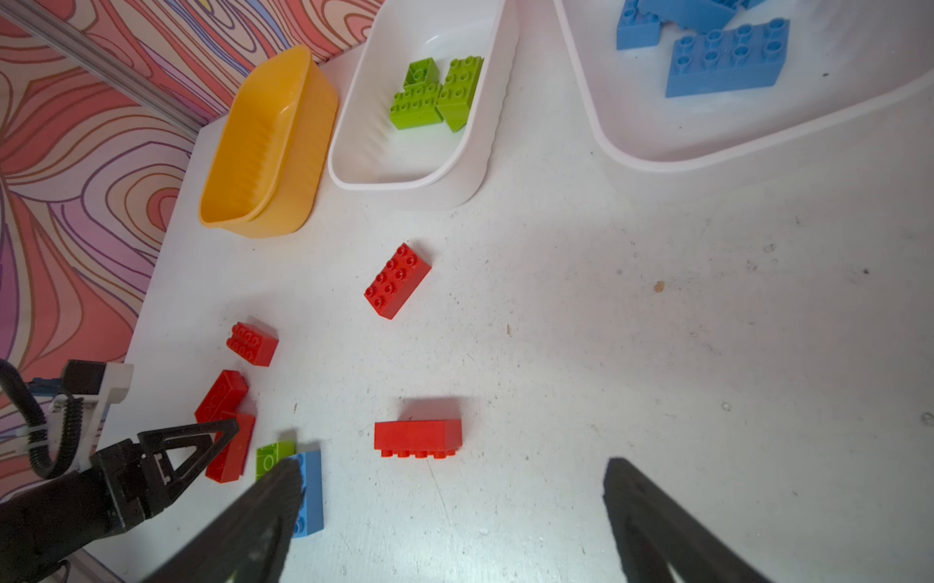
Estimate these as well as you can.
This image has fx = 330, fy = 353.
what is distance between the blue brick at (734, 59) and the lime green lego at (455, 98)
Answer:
20.6 cm
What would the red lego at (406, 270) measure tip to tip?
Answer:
6.3 cm
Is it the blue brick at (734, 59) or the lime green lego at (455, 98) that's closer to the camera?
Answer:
the blue brick
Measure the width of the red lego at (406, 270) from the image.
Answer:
3.6 cm
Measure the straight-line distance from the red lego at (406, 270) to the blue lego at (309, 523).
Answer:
22.5 cm
